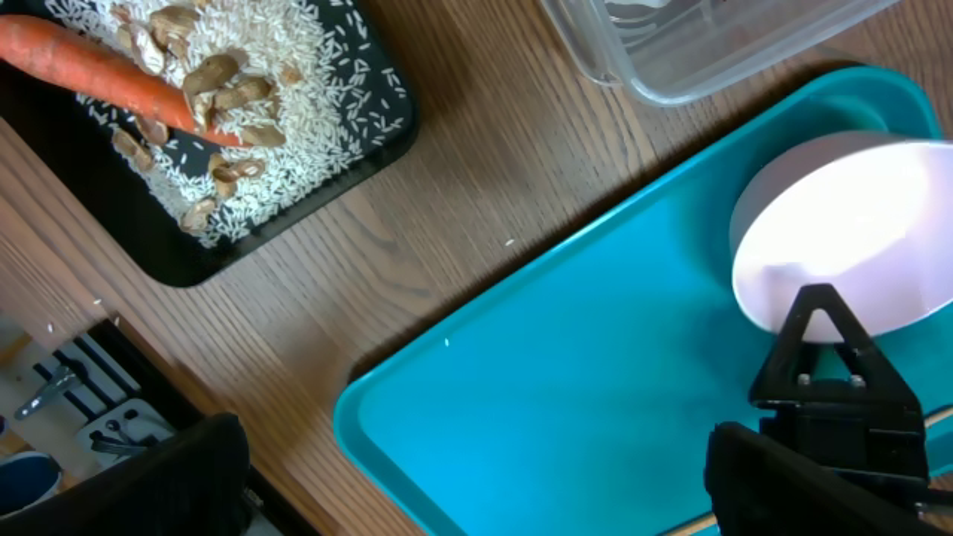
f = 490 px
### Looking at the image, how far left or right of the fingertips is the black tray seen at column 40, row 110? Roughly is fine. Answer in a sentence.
To be in line with the black tray seen at column 40, row 110, the fingertips should slide 10 inches left.

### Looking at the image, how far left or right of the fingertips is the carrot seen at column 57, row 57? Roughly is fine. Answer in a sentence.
To be in line with the carrot seen at column 57, row 57, the fingertips should slide 9 inches left.

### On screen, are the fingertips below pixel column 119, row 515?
No.

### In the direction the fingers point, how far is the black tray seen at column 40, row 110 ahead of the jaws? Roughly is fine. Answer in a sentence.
Counting only the direction the gripper points, the black tray seen at column 40, row 110 is ahead of the jaw tips by 8 inches.

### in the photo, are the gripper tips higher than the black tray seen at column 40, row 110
No.

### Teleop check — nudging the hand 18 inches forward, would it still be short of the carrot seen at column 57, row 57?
No

